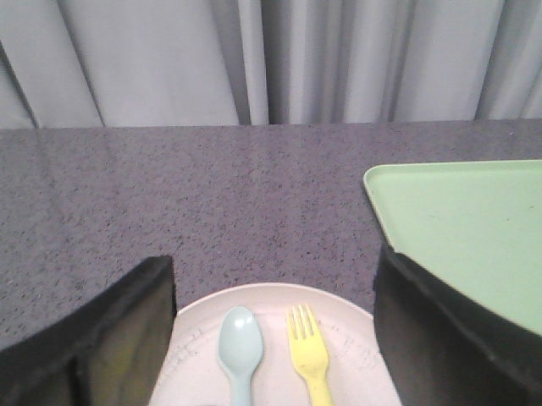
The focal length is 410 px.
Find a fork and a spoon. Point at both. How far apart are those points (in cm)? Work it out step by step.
Fork: at (309, 355), depth ≈ 29.4 cm
Spoon: at (240, 340), depth ≈ 30.2 cm
Gap in the image plane ≈ 5.0 cm
Depth gap = 30.2 − 29.4 = 0.8 cm
Straight-line distance = √(gap in the image plane² + depth gap²) = √(5.0² + 0.8²) = 5.1 cm
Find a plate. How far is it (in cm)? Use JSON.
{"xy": [192, 380], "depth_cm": 28.7}
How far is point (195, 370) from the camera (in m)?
0.29
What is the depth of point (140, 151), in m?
0.54
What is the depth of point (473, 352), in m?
0.07
